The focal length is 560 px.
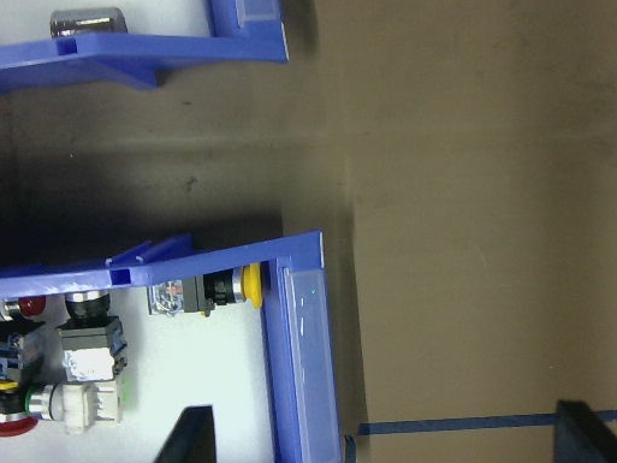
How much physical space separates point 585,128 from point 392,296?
203 mm

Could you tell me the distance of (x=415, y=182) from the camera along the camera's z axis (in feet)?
1.427

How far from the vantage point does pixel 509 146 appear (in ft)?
1.406

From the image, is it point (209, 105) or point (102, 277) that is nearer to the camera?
point (102, 277)

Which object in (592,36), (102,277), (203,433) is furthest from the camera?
(592,36)

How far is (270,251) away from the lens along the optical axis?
0.369 meters

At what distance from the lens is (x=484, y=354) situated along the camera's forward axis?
1.482 ft

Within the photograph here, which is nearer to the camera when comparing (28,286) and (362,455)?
(28,286)

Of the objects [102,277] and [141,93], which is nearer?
[102,277]

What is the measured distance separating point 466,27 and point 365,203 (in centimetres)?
15.7

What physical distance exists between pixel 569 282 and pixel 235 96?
30.5cm

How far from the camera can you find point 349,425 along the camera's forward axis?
464mm

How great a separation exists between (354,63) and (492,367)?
27.0 centimetres

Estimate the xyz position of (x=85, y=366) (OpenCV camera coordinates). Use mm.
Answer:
(-157, 95, 406)

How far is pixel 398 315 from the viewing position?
1.476 ft

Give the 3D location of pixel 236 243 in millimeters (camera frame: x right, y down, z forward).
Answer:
(-57, 9, 447)

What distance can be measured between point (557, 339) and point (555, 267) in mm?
61

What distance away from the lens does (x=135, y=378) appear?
0.449 metres

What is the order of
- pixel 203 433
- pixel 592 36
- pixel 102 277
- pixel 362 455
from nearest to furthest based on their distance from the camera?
pixel 203 433 < pixel 102 277 < pixel 592 36 < pixel 362 455

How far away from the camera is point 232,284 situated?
0.396 m

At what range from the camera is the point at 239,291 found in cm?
39.5

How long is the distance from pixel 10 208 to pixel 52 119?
7.8cm

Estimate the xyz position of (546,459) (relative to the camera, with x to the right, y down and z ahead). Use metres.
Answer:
(0.201, 0.193, 0.462)
